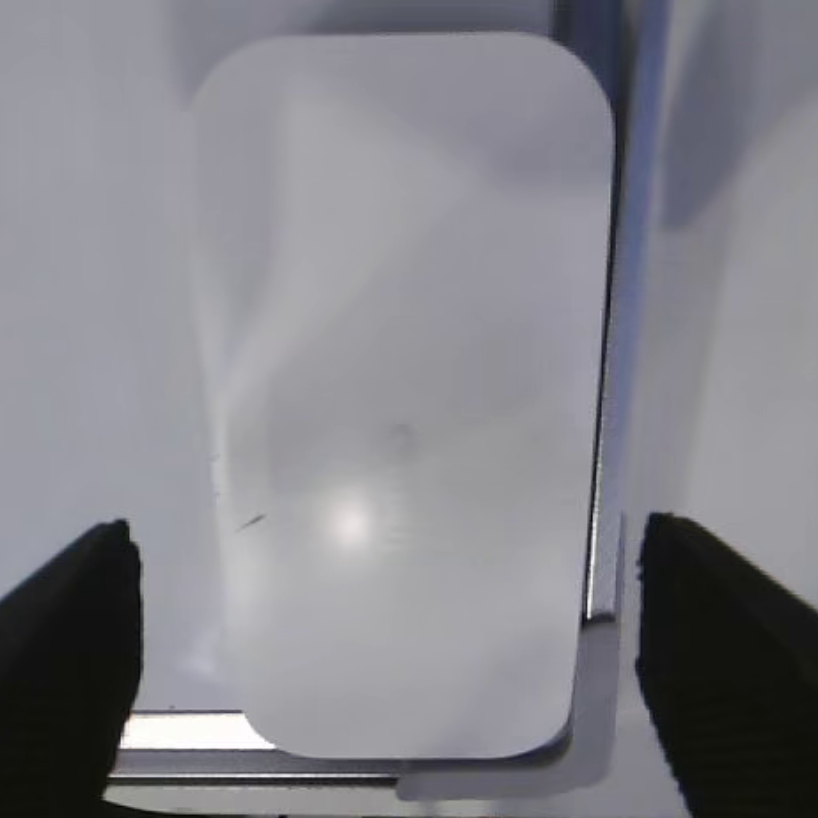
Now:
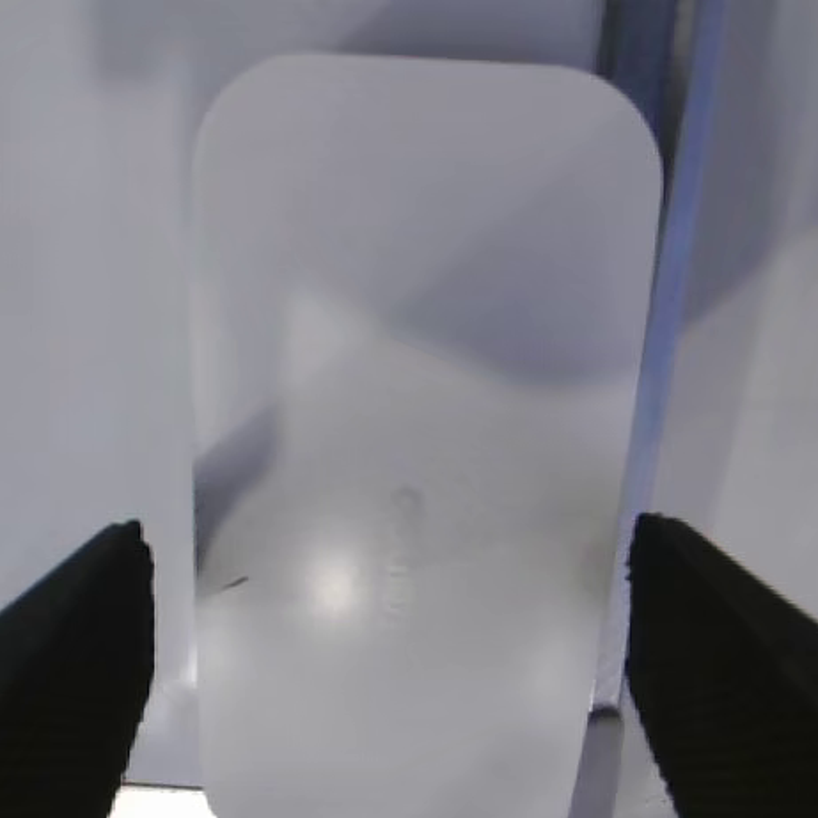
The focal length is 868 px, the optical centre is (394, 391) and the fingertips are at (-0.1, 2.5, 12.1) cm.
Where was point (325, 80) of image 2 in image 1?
[302, 64]
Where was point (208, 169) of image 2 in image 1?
[198, 151]
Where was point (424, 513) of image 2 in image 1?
[416, 447]
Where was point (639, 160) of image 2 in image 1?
[592, 116]
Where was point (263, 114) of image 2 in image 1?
[246, 98]
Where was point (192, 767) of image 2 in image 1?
[230, 692]
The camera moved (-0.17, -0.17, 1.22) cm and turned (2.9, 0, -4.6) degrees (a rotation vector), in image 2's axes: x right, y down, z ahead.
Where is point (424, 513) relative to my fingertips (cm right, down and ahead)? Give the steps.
Same point in image 1: (416, 447)
Lens distortion: small
Without the rotation = (416, 447) rotated by (-2.9, 0, 4.6) degrees = (410, 493)
Shift in y = 493 − 513 = -20 px
Pixels from centre = 493 − 391 = 102 px
Depth = (focal length × move down − pixels from centre × move ahead) ÷ shift = (868 × (-0.17) − 102 × 1.22) ÷ (-20) = (-147.56 − 124.44) ÷ (-20) = -272 ÷ (-20) = 13.6 cm
Right of the camera = (x − centre x) × depth ÷ focal length = (424 − 394) × 13.6 ÷ 868 = 0.5 cm
Down from the camera = (y − centre y) × depth ÷ focal length = (513 − 391) × 13.6 ÷ 868 = 1.9 cm
Offset = (right, down, depth) − fingertips = (0.5, 1.9, 13.6) − (-0.1, 2.5, 12.1) = (0.6, -0.6, 1.5) cm
Between the fingers? no
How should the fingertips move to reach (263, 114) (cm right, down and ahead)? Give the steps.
Same point in image 1: (246, 98)
Lens distortion: small, but the shift is too small to rely on once the turn is undone
Depth by eye ≈ 11.9 cm
Right of the camera = (x − centre x) × depth ÷ focal length = (263 − 394) × 11.9 ÷ 868 = -1.8 cm
Down from the camera = (y − centre y) × depth ÷ focal length = (114 − 391) × 11.9 ÷ 868 = -3.8 cm
Offset = (right, down, depth) − fingertips = (-1.8, -3.8, 11.9) − (-0.1, 2.5, 12.1) = (-1.7, -6.3, -0.2) cm
Between the fingers? no
